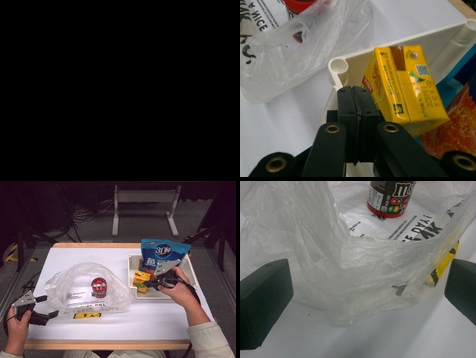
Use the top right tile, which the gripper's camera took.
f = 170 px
- Work out how far the yellow juice carton at column 403, row 88 is from the camera's viewpoint.
- 12.6 cm
- Can you measure the yellow juice carton at column 403, row 88 to the point at column 356, row 9?
- 14.9 cm
- what's the real distance the point at column 317, row 113 to the point at column 465, row 123
- 15.3 cm
